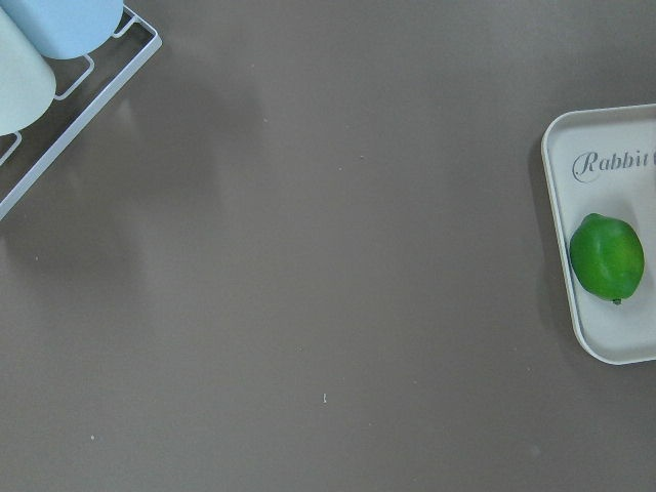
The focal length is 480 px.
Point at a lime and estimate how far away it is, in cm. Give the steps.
Position in the image: (606, 257)
Endpoints: (589, 292), (625, 221)
Size in pixels = sqrt((625 - 589)^2 + (292 - 221)^2) = 80 px
Physical size ≈ 6.3 cm
Depth = focal length * physical size / size in pixels = 480 * 6.3 / 80 = 37.8 cm
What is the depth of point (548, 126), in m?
0.427
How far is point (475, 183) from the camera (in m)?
0.419
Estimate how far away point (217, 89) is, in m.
0.418
